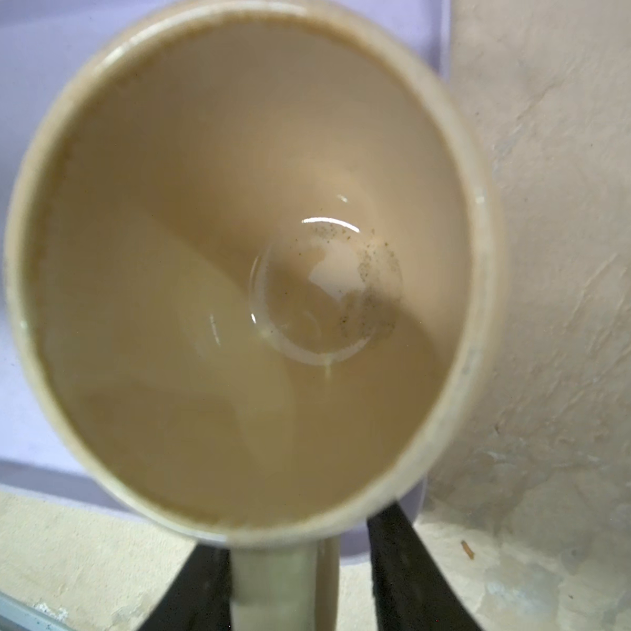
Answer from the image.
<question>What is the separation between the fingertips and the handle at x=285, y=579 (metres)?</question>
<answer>My estimate: 0.030 metres.</answer>
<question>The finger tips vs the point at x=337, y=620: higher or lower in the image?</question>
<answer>The finger tips are higher in the image.</answer>
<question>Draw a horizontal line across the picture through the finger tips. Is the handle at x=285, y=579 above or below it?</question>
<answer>In the picture, the handle at x=285, y=579 is below the finger tips.</answer>
